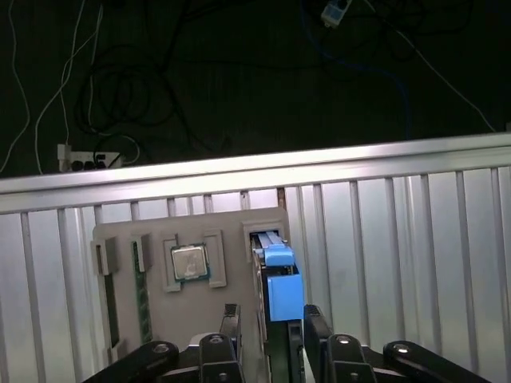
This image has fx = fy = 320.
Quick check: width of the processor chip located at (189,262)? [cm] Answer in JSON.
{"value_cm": 3.6}
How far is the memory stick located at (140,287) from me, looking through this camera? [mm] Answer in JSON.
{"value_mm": 316}
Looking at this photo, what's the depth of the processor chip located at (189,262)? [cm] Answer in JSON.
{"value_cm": 32.1}
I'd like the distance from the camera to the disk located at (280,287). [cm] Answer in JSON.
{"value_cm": 18.4}
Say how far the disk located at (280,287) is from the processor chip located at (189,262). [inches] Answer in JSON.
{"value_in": 6.3}
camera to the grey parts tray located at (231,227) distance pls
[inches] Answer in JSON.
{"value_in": 13.1}
